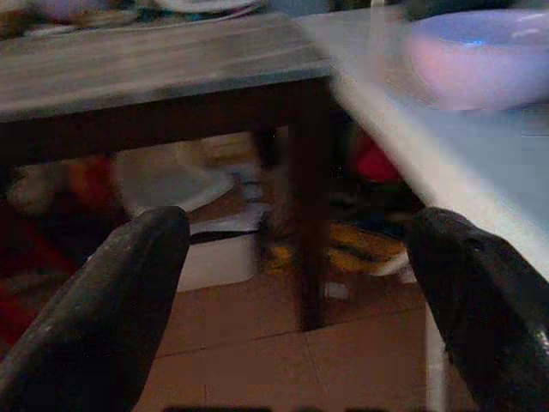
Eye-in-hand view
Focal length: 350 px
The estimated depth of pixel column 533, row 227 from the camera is 8.8 inches.
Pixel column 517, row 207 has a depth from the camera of 9.3 inches.
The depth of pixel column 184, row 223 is 3.9 inches.
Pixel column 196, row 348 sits 34.9 inches from the camera.
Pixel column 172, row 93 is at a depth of 17.7 inches.
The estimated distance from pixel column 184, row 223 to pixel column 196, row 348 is 34.9 inches.
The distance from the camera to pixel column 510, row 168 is 10.5 inches.
